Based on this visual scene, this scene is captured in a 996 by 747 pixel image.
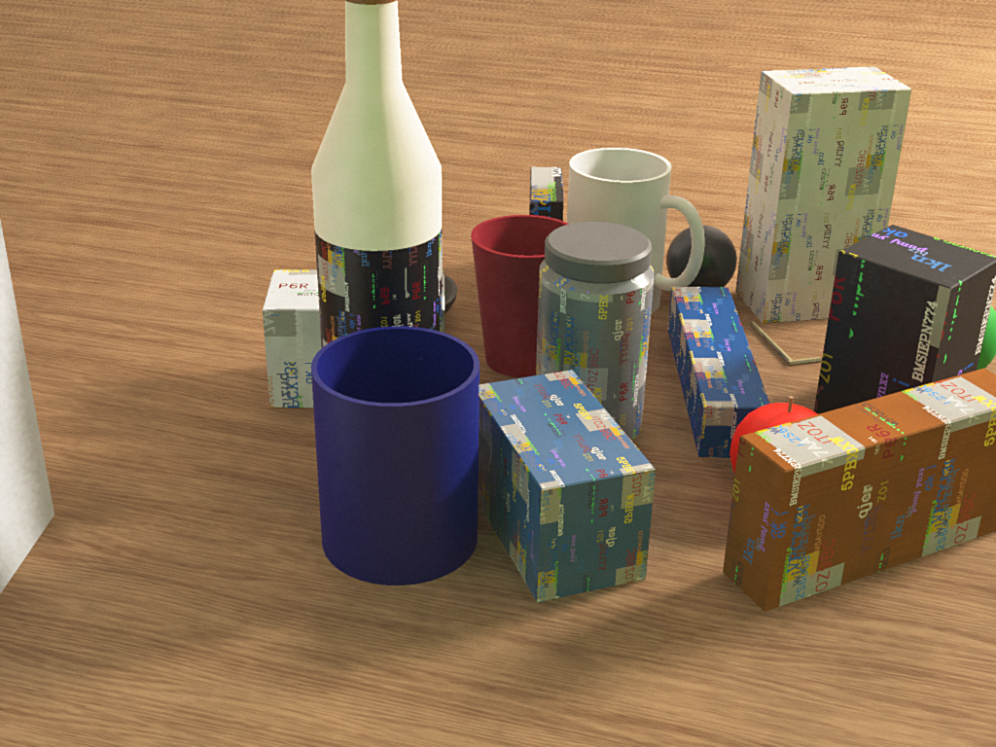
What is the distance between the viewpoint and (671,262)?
102.1 centimetres

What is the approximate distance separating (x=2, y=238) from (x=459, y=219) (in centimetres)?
55.8

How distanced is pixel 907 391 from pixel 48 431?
0.54 meters

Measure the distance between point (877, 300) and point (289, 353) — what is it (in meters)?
0.38

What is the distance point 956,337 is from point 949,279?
0.04 metres

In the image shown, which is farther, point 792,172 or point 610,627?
point 792,172

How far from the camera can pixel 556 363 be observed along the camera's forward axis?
800mm

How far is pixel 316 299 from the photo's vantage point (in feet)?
2.79

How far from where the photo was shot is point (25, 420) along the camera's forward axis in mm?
712

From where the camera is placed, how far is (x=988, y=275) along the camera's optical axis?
80.9cm

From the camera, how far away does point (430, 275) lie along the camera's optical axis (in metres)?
0.76

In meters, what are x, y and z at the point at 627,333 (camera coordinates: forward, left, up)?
(0.785, -0.080, 0.025)

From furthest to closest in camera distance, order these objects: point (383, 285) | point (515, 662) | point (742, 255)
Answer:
point (742, 255), point (383, 285), point (515, 662)

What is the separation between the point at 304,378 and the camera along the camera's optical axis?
33.87 inches

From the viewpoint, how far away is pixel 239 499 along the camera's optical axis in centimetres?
77.5

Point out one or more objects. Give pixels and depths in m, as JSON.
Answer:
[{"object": "box", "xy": [903, 316], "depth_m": 0.802}]

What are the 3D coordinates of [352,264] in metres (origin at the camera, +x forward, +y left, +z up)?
(0.740, 0.084, 0.063)

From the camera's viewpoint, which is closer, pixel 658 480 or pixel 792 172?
pixel 658 480
